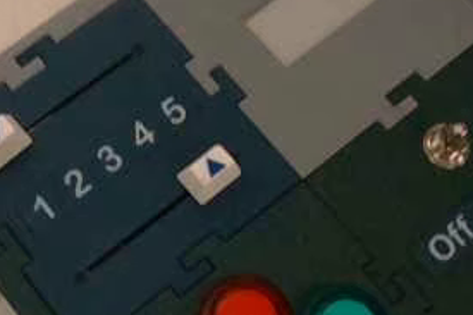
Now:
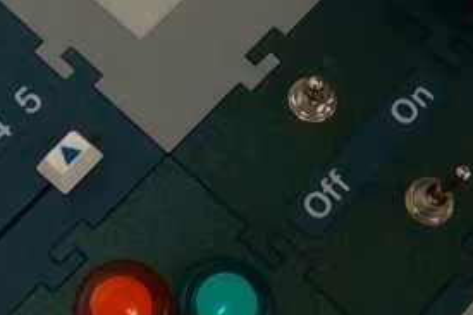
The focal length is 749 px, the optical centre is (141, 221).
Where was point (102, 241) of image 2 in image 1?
[230, 254]
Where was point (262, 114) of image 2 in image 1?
[396, 153]
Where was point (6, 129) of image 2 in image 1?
[149, 136]
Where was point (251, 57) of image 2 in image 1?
[391, 98]
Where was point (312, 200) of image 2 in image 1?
[436, 242]
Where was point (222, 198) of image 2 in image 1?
[350, 229]
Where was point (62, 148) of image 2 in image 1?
[207, 160]
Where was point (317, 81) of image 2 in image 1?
[459, 128]
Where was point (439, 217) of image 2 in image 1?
out of view
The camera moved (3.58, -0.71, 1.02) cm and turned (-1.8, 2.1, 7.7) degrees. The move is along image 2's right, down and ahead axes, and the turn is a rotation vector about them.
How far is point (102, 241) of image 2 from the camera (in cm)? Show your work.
Match in image 1: (230, 254)
Lens distortion: small
Without the rotation = (230, 254) rotated by (1.8, -2.1, -7.7) degrees = (204, 220)
Shift in x = 204 - 102 = 102 px
Pixels from centre = 204 - 141 = 63 px
Depth = (focal length × move right - pixels from centre × move ahead) / shift = (749 × 3.58 - 63 × 1.02) / 102 = (2681.42 - 64.26) / 102 = 2617.16 / 102 = 25.7 cm
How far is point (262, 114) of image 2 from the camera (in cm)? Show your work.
Match in image 1: (396, 153)
Lens distortion: small
Without the rotation = (396, 153) rotated by (1.8, -2.1, -7.7) degrees = (354, 99)
Shift in x = 354 - 262 = 92 px
Pixels from centre = 354 - 141 = 213 px
Depth = (focal length × move right - pixels from centre × move ahead) / shift = (749 × 3.58 - 213 × 1.02) / 92 = (2681.42 - 217.26) / 92 = 2464.16 / 92 = 26.8 cm
